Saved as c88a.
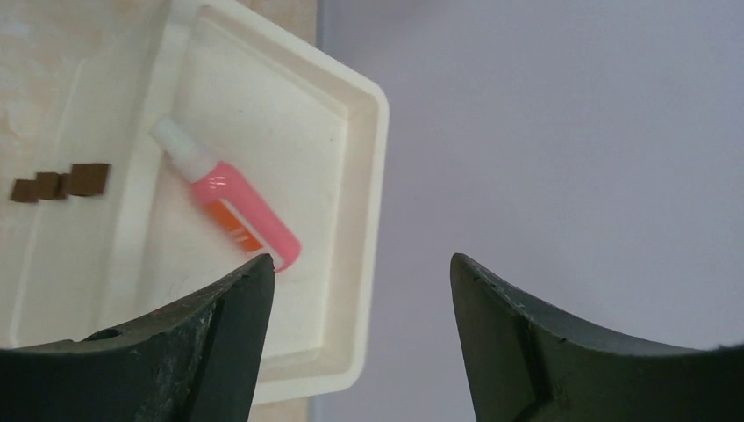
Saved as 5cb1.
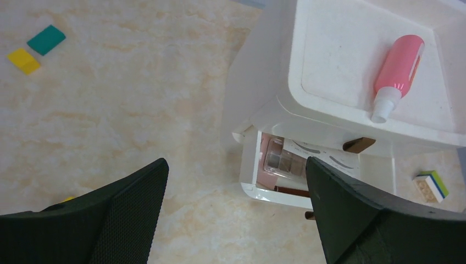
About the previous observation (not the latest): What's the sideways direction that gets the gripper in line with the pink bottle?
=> left
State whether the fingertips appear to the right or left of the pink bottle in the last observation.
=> left
